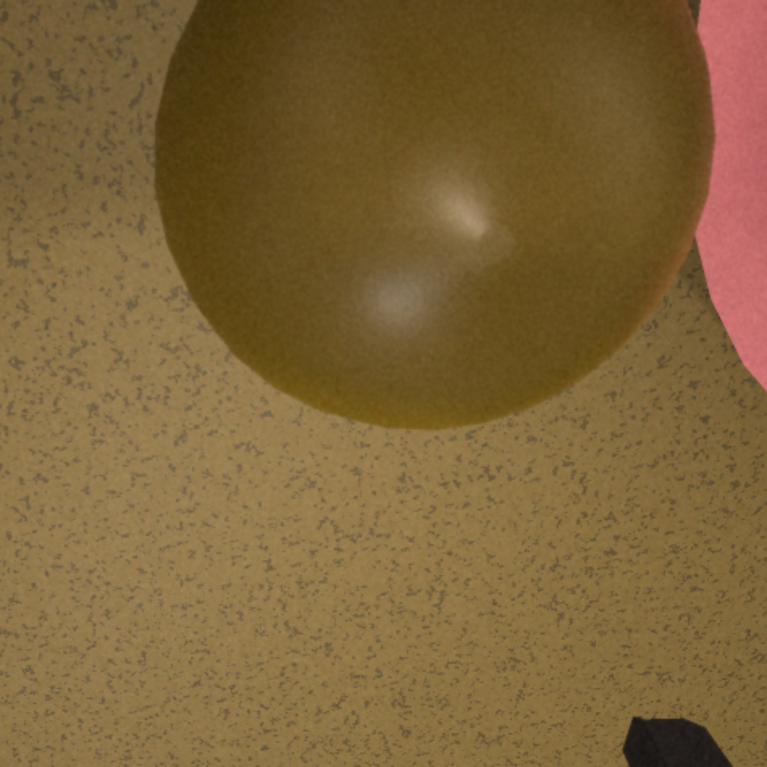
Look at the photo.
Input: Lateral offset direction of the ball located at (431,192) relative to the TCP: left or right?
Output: right
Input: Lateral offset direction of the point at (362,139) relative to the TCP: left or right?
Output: right
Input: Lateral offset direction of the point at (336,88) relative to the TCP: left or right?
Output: right
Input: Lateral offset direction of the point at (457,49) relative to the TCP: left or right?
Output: right
